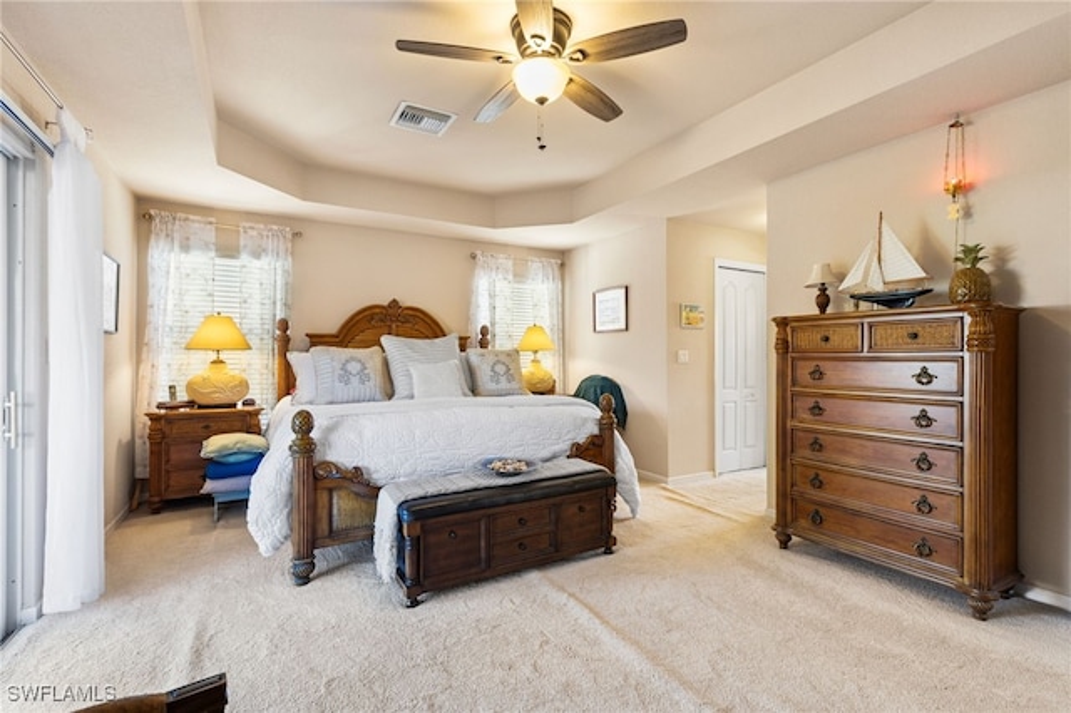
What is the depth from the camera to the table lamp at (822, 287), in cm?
321.5
